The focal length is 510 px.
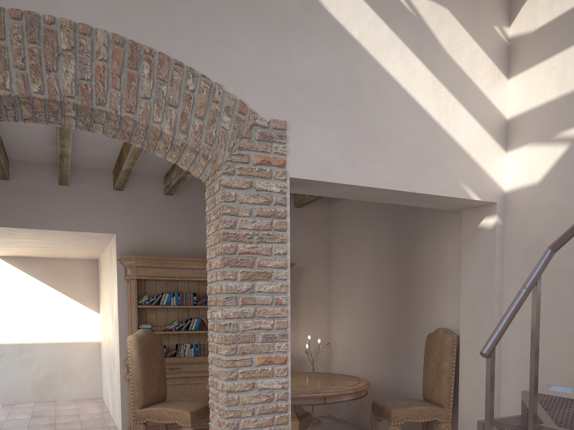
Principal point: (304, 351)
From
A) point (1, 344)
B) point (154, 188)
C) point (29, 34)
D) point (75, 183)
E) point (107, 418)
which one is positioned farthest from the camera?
point (1, 344)

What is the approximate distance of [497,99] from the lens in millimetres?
3944

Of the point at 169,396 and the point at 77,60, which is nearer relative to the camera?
the point at 77,60

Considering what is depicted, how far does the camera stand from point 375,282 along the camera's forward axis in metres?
5.75

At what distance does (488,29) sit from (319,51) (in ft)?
4.98

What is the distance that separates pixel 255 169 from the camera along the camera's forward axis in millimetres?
3124

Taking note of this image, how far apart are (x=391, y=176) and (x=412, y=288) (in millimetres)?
1754

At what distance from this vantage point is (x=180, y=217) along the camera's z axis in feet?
19.1

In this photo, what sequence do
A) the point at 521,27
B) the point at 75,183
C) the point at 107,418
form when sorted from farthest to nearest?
1. the point at 107,418
2. the point at 75,183
3. the point at 521,27

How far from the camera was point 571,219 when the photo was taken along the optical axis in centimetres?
353

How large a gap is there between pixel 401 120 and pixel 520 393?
88.0 inches

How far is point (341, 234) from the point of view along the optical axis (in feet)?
21.0

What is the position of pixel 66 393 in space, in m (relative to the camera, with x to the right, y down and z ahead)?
(-3.78, 0.68, 8.09)

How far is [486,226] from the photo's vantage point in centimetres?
411

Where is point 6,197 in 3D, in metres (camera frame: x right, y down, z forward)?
(-2.97, -1.52, 5.06)

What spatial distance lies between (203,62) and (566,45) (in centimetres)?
250

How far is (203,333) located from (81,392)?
3383mm

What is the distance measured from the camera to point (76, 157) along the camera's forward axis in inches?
195

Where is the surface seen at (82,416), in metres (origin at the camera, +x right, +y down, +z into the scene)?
(-2.96, 0.88, 6.78)

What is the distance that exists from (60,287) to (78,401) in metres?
1.80

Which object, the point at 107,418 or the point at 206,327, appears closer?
the point at 206,327

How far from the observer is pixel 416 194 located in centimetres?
373

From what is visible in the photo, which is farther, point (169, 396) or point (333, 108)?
point (169, 396)
